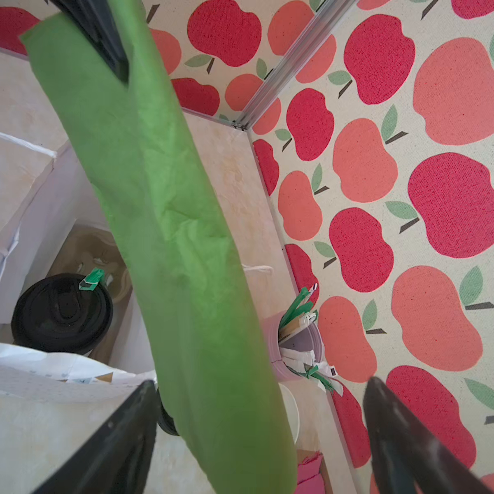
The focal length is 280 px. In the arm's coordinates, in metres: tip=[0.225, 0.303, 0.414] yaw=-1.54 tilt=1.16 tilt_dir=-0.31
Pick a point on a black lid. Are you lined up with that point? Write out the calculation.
Black lid: at (62, 316)
Going straight down, the gripper lands at: (257, 392)
Gap right in the image ~ -0.051 m
Gap up in the image ~ 0.081 m
Image right, in the arm's axes = (cos(yaw), sin(yaw)) = (cos(-1.54), sin(-1.54)) = (0.031, -1.000)
Image up, in the arm's axes = (-sin(yaw), cos(yaw)) = (1.000, 0.031)
Move = gap right * image right + gap up * image up = -0.051 * (0.031, -1.000) + 0.081 * (1.000, 0.031) = (0.079, 0.054) m
Target = tip + move = (0.225, 0.303) + (0.079, 0.054) = (0.304, 0.357) m
Length of the move = sqrt(0.079**2 + 0.054**2) = 0.096 m
Lined up (within 0.02 m)? 0.096 >= 0.02, so no
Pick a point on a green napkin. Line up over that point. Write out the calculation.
Green napkin: at (194, 249)
Going straight down, the gripper lands at: (257, 392)
Gap right in the image ~ -0.034 m
Gap up in the image ~ 0.037 m
Image right, in the arm's axes = (cos(yaw), sin(yaw)) = (cos(-1.54), sin(-1.54)) = (0.031, -1.000)
Image up, in the arm's axes = (-sin(yaw), cos(yaw)) = (1.000, 0.031)
Move = gap right * image right + gap up * image up = -0.034 * (0.031, -1.000) + 0.037 * (1.000, 0.031) = (0.036, 0.035) m
Target = tip + move = (0.225, 0.303) + (0.036, 0.035) = (0.261, 0.338) m
Length of the move = sqrt(0.036**2 + 0.035**2) = 0.050 m
Lined up before the move (within 0.02 m)? 0.050 >= 0.02, so no
